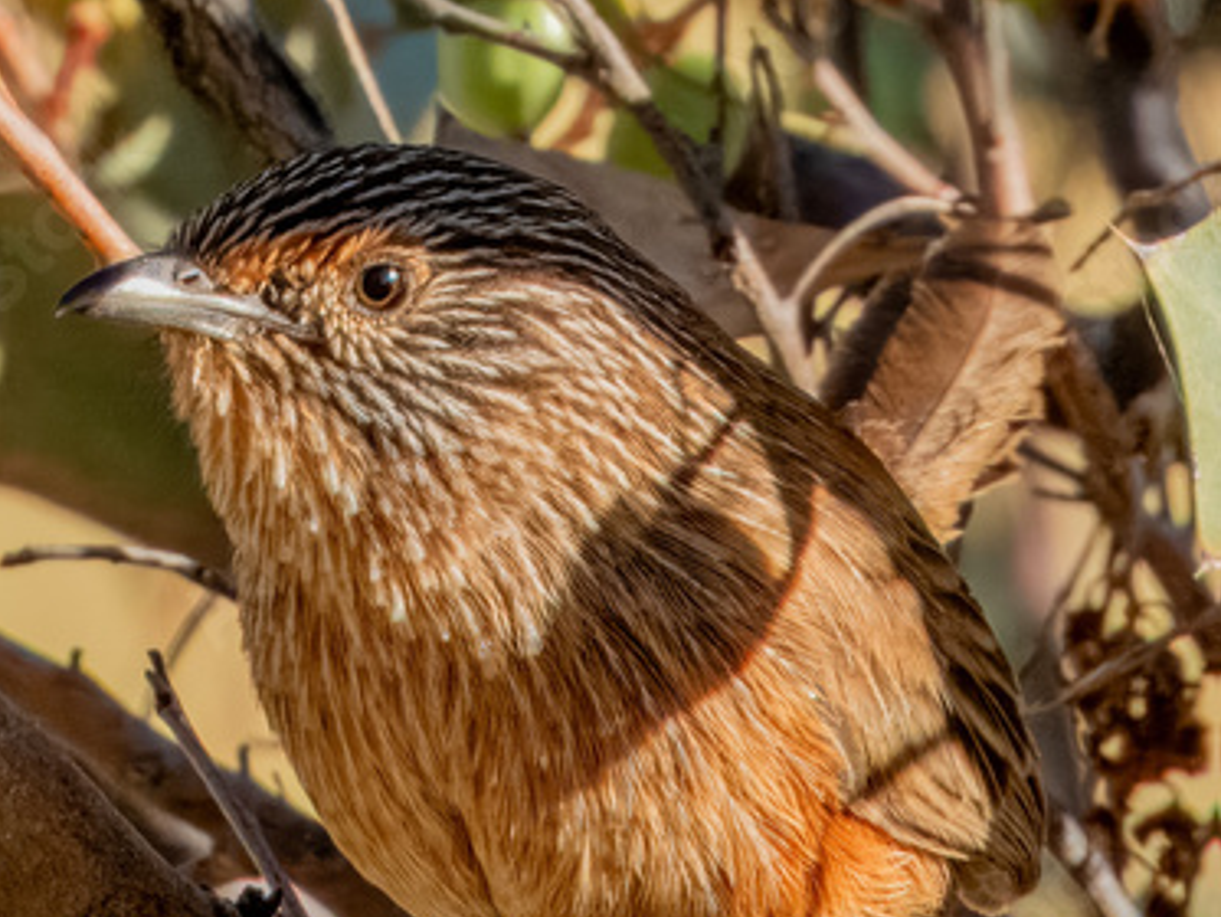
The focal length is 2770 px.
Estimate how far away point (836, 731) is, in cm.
18.8
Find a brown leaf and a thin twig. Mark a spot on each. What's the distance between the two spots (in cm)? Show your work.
Brown leaf: pixel (954, 365), depth ≈ 21.7 cm
Thin twig: pixel (230, 804), depth ≈ 19.8 cm
Difference across the image ≈ 6.4 cm
Depth difference = 21.7 - 19.8 = 1.9 cm
Straight-line distance = sqrt(difference across the image^2 + depth difference^2) = sqrt(6.4^2 + 1.9^2) = 6.7 cm
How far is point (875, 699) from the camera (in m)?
0.192
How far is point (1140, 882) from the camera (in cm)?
23.7
